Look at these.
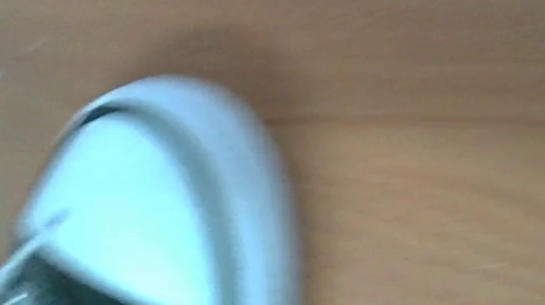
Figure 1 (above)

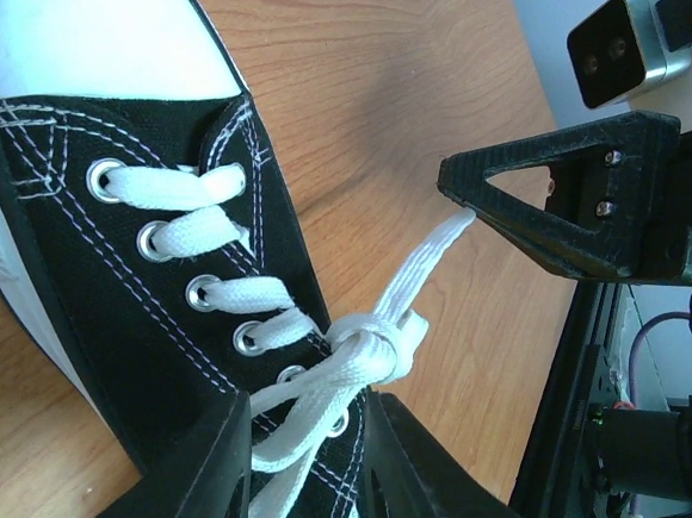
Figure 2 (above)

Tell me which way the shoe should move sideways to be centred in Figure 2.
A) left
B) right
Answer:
B) right
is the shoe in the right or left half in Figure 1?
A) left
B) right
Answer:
A) left
